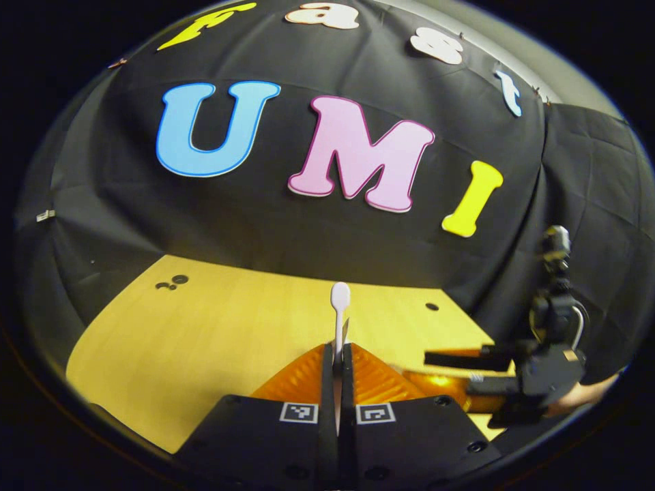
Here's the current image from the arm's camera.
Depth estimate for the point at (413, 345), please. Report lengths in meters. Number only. 0.478
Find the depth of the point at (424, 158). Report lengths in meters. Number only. 0.536
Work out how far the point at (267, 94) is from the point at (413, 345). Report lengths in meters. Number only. 0.821
